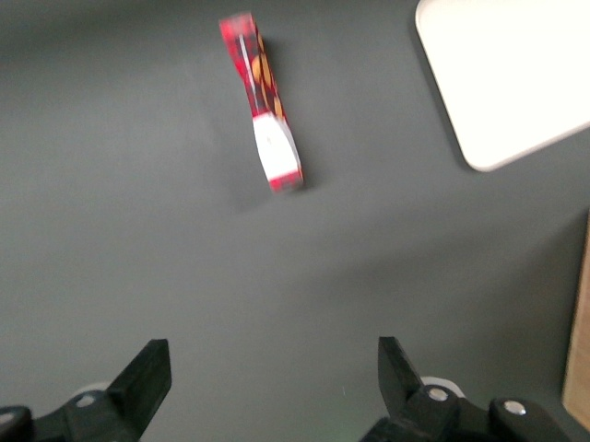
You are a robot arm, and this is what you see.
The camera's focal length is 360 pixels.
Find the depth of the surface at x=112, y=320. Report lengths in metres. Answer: Its depth is about 0.596 metres.
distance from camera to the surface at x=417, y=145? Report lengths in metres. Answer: About 0.544 metres.
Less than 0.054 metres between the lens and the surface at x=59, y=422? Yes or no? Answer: no
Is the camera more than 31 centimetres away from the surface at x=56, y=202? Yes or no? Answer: yes
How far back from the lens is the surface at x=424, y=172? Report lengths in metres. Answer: Its depth is about 0.552 metres.
